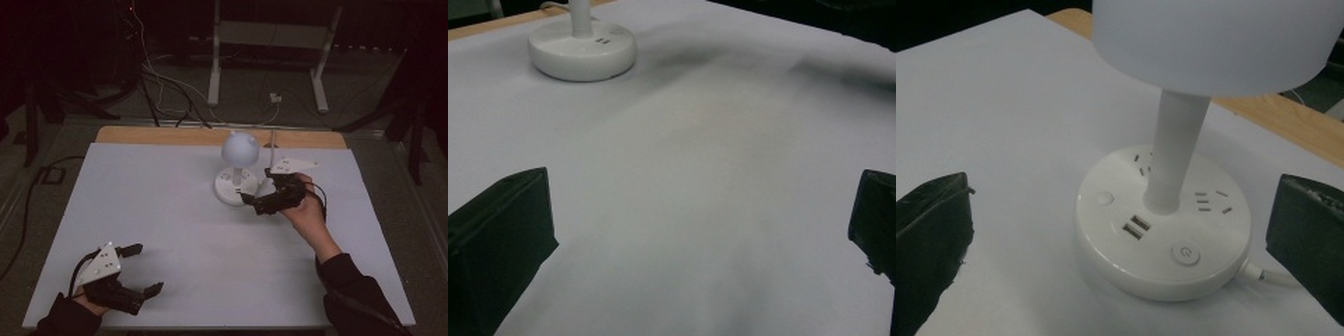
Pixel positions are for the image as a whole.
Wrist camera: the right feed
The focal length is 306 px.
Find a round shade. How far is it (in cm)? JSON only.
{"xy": [1221, 38], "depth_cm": 8.5}
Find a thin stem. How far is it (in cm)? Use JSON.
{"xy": [1175, 150], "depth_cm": 15.9}
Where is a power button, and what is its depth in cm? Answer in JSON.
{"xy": [1186, 254], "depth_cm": 17.8}
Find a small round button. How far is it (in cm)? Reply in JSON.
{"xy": [1105, 197], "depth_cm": 21.0}
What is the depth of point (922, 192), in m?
0.075
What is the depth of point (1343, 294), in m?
0.067
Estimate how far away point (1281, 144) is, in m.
0.281
